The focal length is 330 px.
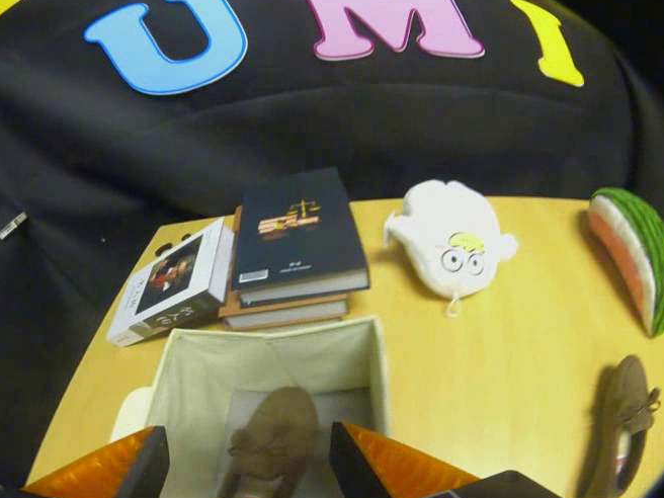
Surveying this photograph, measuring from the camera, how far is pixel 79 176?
684 millimetres

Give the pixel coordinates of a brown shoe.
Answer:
(263, 469)

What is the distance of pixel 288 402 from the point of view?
0.345m

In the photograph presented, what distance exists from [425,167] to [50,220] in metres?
1.036

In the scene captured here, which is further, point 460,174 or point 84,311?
point 84,311

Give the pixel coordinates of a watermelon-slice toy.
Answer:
(636, 256)

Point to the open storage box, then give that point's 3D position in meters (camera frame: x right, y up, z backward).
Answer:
(347, 352), at (0.018, -0.108, -0.294)

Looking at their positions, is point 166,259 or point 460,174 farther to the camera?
point 460,174

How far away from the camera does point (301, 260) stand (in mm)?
405

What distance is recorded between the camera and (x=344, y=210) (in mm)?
481

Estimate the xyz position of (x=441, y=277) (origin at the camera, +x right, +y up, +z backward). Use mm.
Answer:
(150, -39, -431)

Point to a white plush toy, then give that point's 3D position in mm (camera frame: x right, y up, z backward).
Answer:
(451,238), at (163, 21, -431)

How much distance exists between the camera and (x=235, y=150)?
706 millimetres

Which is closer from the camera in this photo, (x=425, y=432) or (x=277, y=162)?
(x=425, y=432)

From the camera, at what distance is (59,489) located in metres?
0.048

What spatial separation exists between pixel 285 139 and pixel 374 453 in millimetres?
705

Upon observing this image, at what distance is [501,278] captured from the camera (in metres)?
0.489

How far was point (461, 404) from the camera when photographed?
0.339 meters

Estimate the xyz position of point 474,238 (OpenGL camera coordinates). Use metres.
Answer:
(0.197, 0.023, -0.429)

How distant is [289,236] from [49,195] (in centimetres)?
77.0

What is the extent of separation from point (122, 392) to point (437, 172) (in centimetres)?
82.1
